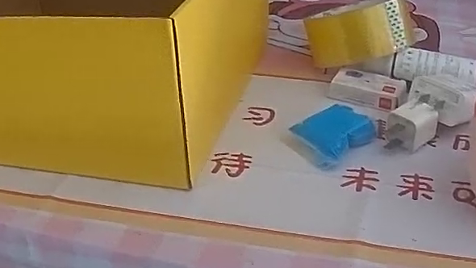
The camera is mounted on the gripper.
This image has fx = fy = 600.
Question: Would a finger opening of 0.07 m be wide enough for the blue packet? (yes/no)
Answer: Yes

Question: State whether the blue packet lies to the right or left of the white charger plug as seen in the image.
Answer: Left

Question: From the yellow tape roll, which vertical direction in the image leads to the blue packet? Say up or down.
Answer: Down

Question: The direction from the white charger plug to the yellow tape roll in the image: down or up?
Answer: Up

